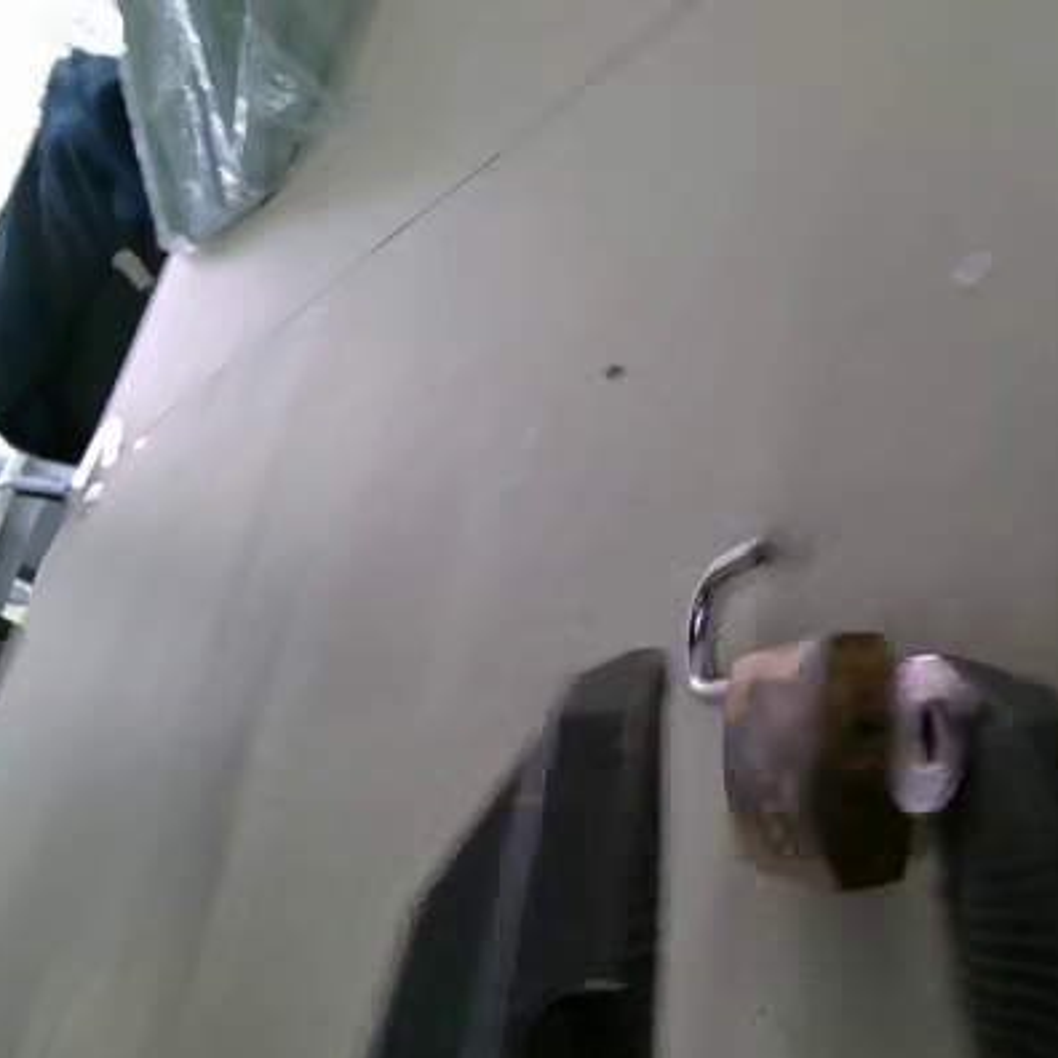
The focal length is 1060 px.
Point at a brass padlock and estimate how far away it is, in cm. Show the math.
Location: (840, 733)
Endpoints: (738, 823), (864, 634)
Apparent size = √((864 − 738)² + (823 − 634)²) = 227 px
Physical size ≈ 2.2 cm
Distance = focal length × physical size ÷ apparent size = 1060 × 2.2 ÷ 227 = 10.3 cm
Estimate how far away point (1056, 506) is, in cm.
10.6
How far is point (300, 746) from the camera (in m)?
0.222
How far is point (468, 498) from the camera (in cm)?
20.3
